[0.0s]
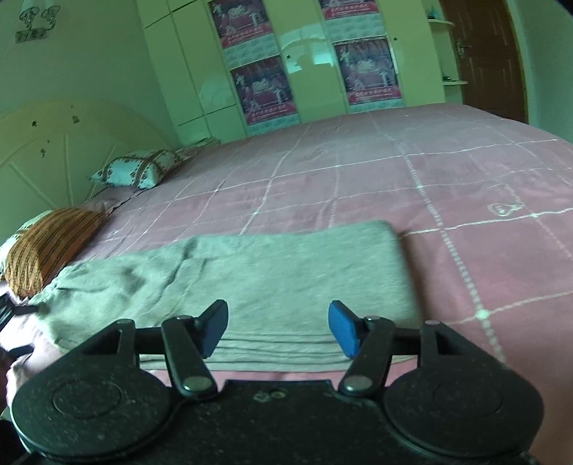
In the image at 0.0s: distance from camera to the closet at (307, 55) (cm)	154.1
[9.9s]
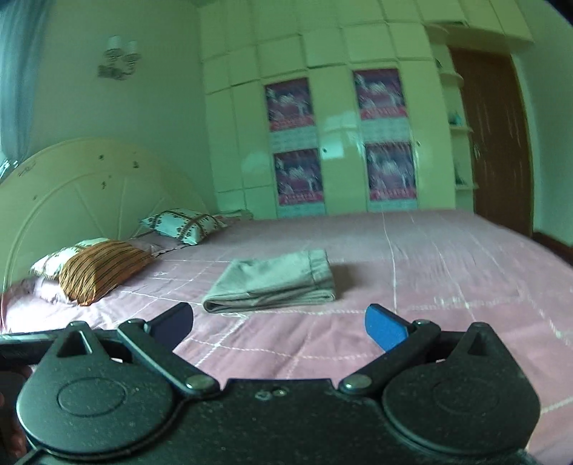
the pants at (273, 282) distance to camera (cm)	58.3
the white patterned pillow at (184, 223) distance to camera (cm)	124.5
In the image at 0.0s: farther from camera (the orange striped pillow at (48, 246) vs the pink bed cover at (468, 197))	orange striped pillow
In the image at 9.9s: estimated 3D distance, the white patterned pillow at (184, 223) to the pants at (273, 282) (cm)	82.8
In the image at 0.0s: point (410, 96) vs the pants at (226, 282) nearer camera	pants at (226, 282)
